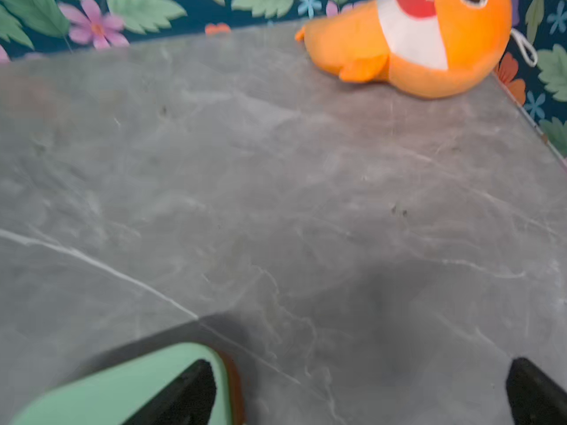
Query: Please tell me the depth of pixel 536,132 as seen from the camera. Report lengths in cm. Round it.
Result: 26 cm
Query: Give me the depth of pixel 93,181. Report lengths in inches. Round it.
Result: 12 in
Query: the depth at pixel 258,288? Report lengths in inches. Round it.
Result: 9 in
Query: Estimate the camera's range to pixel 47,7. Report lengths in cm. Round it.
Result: 37 cm
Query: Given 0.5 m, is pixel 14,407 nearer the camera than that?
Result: yes
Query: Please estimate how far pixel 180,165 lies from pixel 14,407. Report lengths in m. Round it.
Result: 0.18 m
